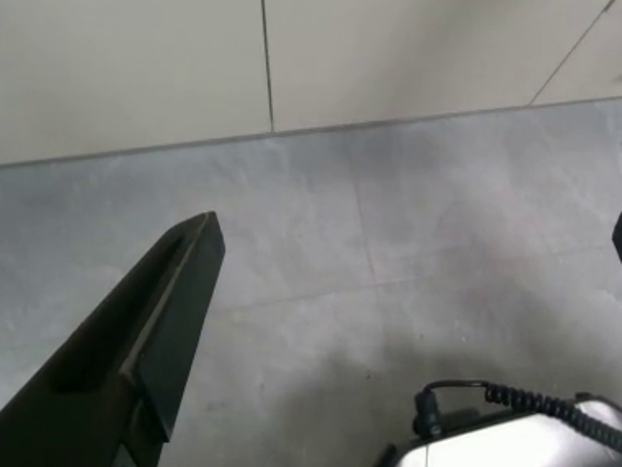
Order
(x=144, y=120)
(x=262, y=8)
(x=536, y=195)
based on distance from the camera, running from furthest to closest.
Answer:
(x=536, y=195) > (x=144, y=120) > (x=262, y=8)

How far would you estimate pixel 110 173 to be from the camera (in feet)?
2.610

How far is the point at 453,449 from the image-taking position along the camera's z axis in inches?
21.15

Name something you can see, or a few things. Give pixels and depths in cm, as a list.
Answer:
- grey tiled floor (400,327): 77.7 cm

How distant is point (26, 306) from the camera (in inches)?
29.75

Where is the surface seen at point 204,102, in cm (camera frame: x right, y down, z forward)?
(-12.2, -15.5, 66.1)

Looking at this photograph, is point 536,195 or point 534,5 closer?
point 534,5

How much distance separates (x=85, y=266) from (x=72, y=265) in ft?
0.054

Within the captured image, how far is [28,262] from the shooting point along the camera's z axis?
761 millimetres

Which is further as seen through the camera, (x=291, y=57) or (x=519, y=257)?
(x=519, y=257)

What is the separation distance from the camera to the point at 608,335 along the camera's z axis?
0.795 metres

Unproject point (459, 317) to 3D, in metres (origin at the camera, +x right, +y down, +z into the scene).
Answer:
(0.225, 0.126, 0.783)

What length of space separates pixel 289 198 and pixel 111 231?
247 millimetres

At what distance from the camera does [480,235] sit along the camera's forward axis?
799mm

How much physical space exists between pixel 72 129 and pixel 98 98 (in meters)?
0.072

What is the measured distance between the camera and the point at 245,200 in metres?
0.796

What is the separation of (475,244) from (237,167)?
37.4 cm

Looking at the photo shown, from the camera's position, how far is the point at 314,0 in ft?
1.677
